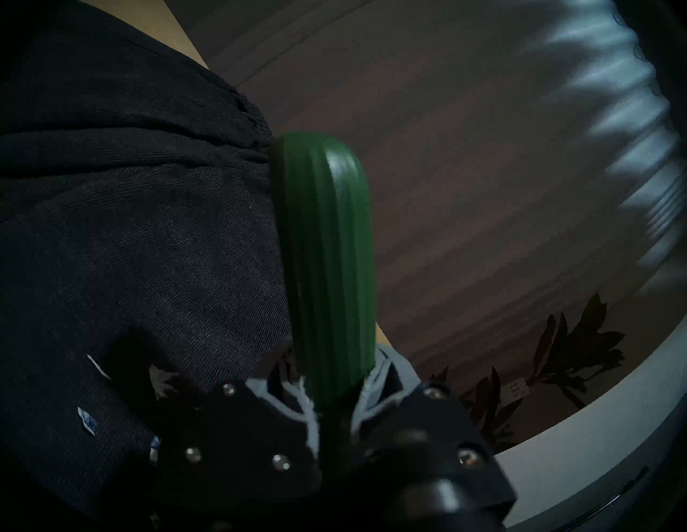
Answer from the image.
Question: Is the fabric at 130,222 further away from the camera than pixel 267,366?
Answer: yes

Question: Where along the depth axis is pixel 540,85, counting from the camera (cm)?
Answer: 89.5cm

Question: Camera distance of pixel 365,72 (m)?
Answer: 0.922m

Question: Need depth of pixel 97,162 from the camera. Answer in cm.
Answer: 10.7cm

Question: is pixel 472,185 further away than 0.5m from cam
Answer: yes

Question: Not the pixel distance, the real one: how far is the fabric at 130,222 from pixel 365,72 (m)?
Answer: 1.093m

